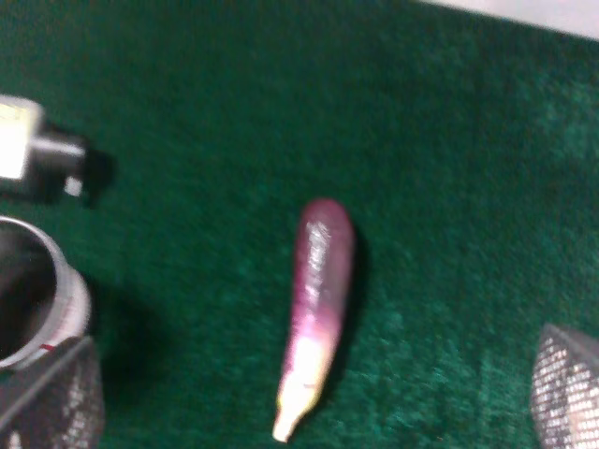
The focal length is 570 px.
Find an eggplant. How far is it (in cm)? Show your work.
Location: (318, 299)
Edges: (291, 318), (343, 325)
Span in pixels = √((343 - 291)² + (325 - 318)²) = 52 px
Actual span ≈ 3.7 cm
Distance from the camera = focal length × actual span / span in pixels = 570 × 3.7 / 52 = 40.6 cm
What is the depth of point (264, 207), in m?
0.453
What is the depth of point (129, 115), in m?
0.460
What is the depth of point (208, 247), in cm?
43.7
